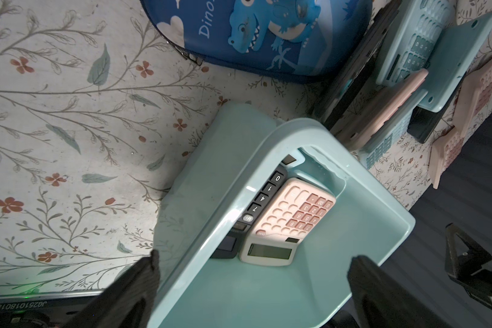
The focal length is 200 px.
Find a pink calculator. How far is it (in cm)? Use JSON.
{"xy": [300, 205], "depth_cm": 30.6}
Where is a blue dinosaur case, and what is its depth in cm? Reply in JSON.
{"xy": [276, 24], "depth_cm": 18.6}
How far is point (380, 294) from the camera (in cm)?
7.4
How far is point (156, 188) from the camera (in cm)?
25.7
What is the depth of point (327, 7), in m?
0.198
